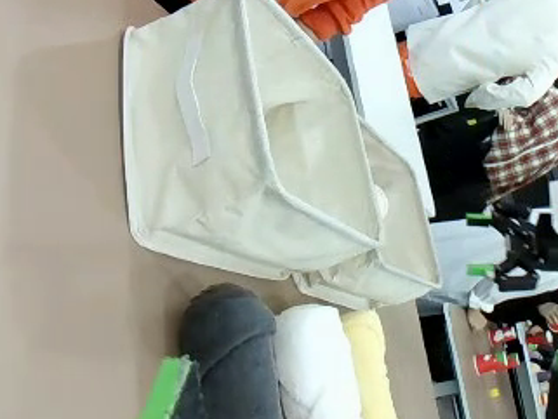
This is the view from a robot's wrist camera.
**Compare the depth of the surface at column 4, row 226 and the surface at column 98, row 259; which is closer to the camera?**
the surface at column 4, row 226

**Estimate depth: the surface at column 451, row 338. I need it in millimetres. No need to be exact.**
2016 mm

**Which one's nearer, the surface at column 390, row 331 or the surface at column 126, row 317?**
the surface at column 126, row 317

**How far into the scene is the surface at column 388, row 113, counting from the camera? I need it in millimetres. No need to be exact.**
1599 mm

